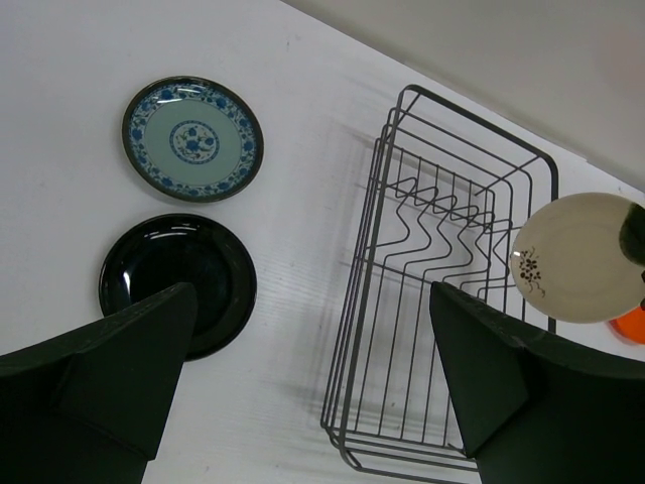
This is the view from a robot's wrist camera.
[request] Relative to the gripper, is the black plate near [171, 249] positioned on the left or the right in this image?
[reply] left
[request] How far should the teal plate near [194, 140] move left/right, up/down and forward/back, in the camera's frame, to reach where the cream plate near [571, 271] is? Measure in millimeters. Use signs: + is left and down and forward.
[reply] [-430, 148, 3]
[request] Vertically in the frame, which direction is the teal plate near [194, 140] from the black plate near [171, 249]: down or up?
[reply] up
